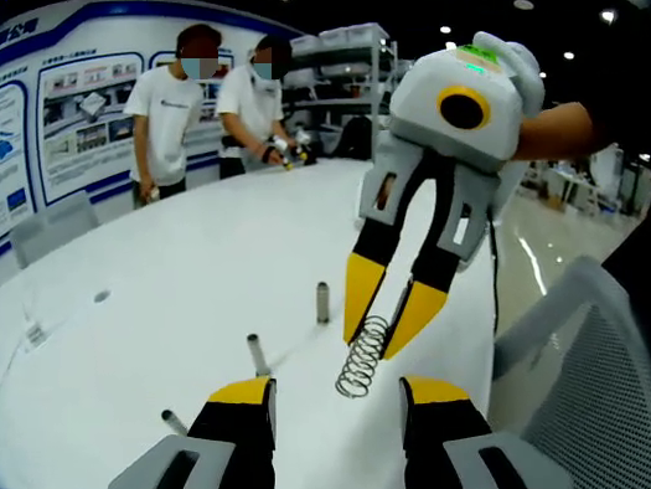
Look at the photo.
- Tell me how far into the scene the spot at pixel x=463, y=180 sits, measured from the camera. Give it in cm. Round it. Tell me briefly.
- About 14 centimetres from the camera.
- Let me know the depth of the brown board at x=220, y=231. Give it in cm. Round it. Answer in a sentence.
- The camera can't see the brown board from here.
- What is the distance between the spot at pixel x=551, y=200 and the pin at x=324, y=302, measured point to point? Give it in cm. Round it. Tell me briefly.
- Estimated: 544 centimetres.
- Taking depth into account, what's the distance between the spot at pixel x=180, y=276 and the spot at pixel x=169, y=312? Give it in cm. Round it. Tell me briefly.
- Estimated: 11 centimetres.
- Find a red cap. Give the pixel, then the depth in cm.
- I can't see the red cap here.
